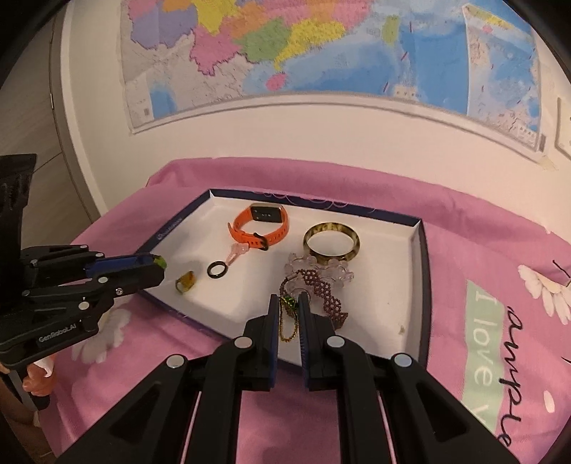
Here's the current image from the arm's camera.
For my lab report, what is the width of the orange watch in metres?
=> 0.068 metres.
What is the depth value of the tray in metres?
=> 0.178 metres.
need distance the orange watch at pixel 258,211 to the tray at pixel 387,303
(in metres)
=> 0.185 metres.
